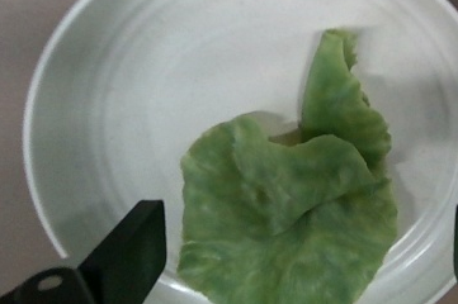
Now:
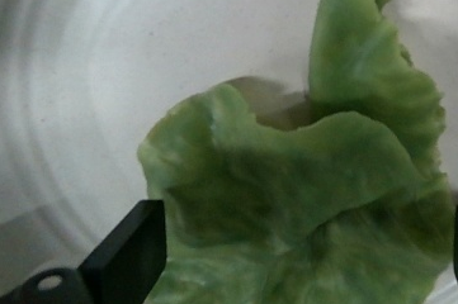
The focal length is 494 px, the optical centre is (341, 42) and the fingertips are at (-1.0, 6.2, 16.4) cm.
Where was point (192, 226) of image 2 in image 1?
[216, 214]
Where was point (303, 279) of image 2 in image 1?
[291, 255]
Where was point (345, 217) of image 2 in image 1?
[322, 208]
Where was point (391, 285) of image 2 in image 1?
[352, 261]
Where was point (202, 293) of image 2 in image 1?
[218, 265]
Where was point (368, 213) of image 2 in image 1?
[338, 205]
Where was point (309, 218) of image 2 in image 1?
[299, 208]
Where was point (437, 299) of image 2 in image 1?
[383, 272]
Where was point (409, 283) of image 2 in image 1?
[364, 259]
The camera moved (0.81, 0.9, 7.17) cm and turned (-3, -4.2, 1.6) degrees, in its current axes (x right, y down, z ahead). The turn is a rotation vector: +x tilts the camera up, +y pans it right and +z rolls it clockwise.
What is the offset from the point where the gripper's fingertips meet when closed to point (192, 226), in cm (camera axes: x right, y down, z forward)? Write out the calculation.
In image 1: (216, 214)
Lens distortion: small
Corrected for the turn = (216, 214) rotated by (3, 4.2, -1.6) degrees = (260, 186)
Disparity in x = 260 − 192 = 68 px
Pixels from centre = 260 − 341 = -81 px
Depth = (focal length × move right − pixels from centre × move ahead) / disparity = (494 × 0.81 − (-81) × 7.17) / 68 = (400.14 − (-580.77)) / 68 = 980.91 / 68 = 14.4 cm
Right of the camera = (x − centre x) × depth / focal length = (192 − 341) × 14.4 / 494 = -4.3 cm
Down from the camera = (y − centre y) × depth / focal length = (226 − 42) × 14.4 / 494 = 5.4 cm
Offset = (right, down, depth) − fingertips = (-4.3, 5.4, 14.4) − (-1.0, 6.2, 16.4) = (-3.3, -0.8, -2.0) cm
Between the fingers? maybe
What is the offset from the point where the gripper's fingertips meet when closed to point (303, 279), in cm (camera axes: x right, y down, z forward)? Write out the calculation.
In image 1: (291, 255)
Lens distortion: small
Corrected for the turn = (291, 255) rotated by (3, 4.2, -1.6) degrees = (333, 225)
Disparity in y = 225 − 279 = -54 px
Pixels from centre = 225 − 42 = 183 px
Depth = (focal length × move down − pixels from centre × move ahead) / disparity = (494 × 0.9 − 183 × 7.17) / (-54) = (444.6 − 1312.11) / (-54) = -867.51 / (-54) = 16.1 cm
Right of the camera = (x − centre x) × depth / focal length = (303 − 341) × 16.1 / 494 = -1.2 cm
Down from the camera = (y − centre y) × depth / focal length = (279 − 42) × 16.1 / 494 = 7.7 cm
Offset = (right, down, depth) − fingertips = (-1.2, 7.7, 16.1) − (-1.0, 6.2, 16.4) = (-0.2, 1.5, -0.3) cm
Between the fingers? maybe
